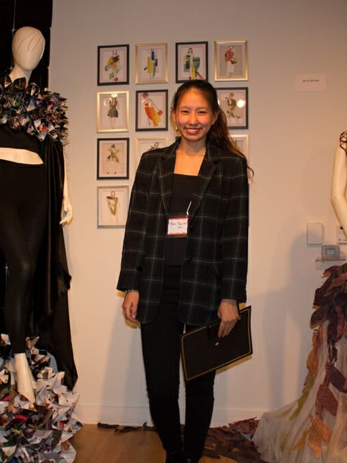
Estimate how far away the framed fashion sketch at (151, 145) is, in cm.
291.4
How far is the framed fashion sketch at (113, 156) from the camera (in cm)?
292.2
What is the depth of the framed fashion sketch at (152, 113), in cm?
292.0
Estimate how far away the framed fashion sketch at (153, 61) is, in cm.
292.8
